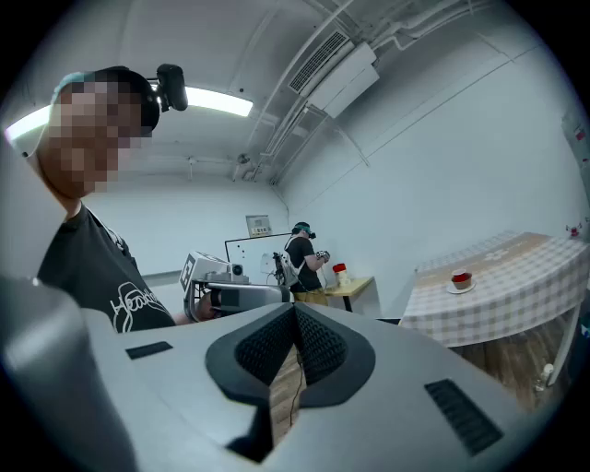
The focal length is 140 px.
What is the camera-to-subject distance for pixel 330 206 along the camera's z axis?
2.09 meters

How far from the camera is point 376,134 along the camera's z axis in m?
1.37

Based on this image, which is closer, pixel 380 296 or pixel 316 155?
pixel 380 296

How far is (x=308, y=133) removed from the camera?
2.12 m

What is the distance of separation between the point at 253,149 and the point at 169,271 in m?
2.41

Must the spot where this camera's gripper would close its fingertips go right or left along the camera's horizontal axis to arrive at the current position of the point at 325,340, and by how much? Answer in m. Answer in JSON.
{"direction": "right", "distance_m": 0.026}

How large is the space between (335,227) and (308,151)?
1.47m

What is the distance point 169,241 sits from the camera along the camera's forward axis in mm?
1609

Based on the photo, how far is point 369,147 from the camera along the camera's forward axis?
149.0 cm

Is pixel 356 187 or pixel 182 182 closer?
pixel 356 187

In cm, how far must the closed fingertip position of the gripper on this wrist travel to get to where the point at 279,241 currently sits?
218.4

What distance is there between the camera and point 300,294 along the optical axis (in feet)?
4.49

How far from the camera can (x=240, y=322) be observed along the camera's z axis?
73 millimetres

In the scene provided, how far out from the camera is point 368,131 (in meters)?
1.44

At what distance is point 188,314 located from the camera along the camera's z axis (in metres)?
0.17

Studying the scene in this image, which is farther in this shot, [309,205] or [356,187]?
[309,205]

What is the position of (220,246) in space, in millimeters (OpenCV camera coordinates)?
(-1127, 194, 2019)

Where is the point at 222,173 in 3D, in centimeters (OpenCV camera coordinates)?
(-136.7, -117.5, 240.4)

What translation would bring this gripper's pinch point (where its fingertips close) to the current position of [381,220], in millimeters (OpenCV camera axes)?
(1078, -216, 1410)

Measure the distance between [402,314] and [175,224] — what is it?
337.0 cm

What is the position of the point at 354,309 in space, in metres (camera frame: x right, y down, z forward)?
(0.939, 1.151, 1.871)

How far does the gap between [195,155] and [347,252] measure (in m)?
2.88

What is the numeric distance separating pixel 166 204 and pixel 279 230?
204.6 centimetres

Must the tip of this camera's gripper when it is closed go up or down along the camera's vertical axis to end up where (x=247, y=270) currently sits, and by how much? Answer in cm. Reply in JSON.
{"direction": "down", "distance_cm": 45.5}

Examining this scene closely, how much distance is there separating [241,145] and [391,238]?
2682 millimetres
